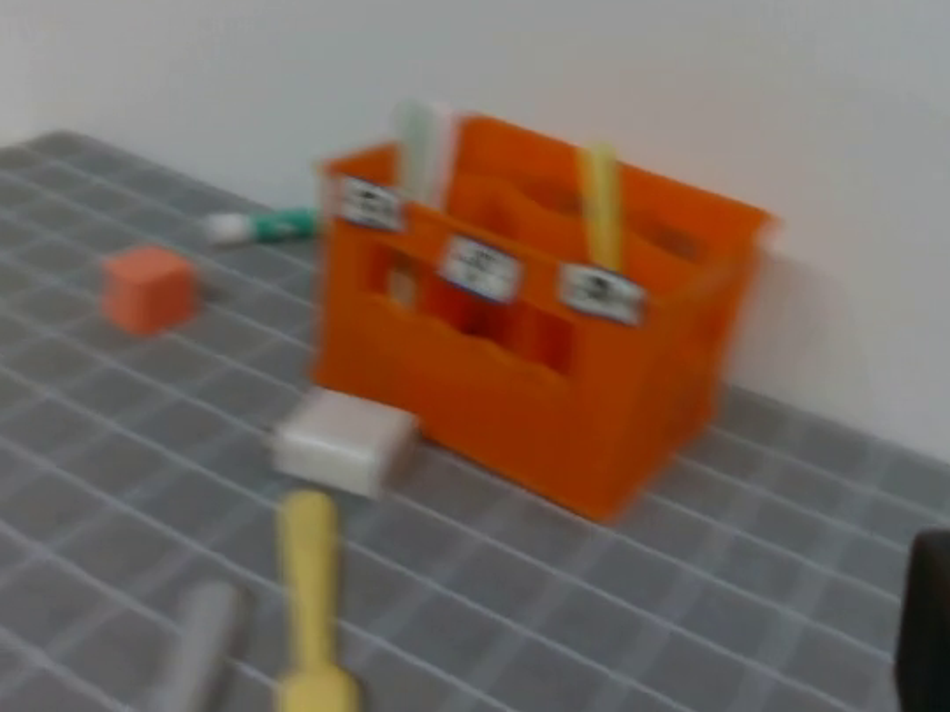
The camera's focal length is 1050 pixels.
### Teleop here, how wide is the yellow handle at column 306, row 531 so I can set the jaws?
0.020 m

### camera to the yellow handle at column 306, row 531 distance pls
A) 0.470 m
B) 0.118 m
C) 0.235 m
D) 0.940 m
A)

